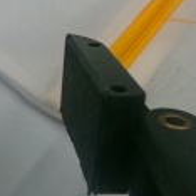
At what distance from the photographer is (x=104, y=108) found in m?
0.084

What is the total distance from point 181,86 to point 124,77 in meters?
0.084

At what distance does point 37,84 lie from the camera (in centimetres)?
15.5

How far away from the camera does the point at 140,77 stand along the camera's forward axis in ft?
0.552

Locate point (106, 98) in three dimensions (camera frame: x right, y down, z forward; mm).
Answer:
(1, 0, 84)

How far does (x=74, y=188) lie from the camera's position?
13.7 centimetres

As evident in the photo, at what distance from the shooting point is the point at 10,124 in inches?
5.70

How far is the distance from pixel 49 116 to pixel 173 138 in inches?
3.10

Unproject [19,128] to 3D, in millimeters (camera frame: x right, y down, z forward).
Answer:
(-32, 12, 145)

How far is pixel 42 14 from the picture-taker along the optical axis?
17.7cm

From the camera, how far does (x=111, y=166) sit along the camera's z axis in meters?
0.091

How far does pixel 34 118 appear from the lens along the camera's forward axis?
149mm

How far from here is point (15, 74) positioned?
15.5 centimetres

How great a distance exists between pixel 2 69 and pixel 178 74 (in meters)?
0.077

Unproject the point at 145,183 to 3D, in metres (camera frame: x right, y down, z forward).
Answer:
(0.009, 0.018, 0.082)

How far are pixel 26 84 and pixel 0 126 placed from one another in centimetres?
2.2
